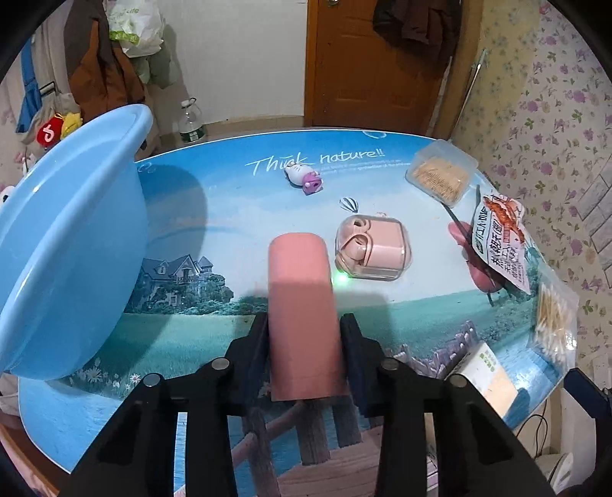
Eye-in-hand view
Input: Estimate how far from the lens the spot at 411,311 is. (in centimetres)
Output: 13.9 cm
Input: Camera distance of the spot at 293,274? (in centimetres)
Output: 11.7 cm
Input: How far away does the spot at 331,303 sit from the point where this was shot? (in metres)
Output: 0.115 m
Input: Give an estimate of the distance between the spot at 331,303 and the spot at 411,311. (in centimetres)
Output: 6.2 cm
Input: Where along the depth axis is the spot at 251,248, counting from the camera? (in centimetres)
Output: 16.4 cm
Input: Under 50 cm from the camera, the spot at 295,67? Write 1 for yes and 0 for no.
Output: 0
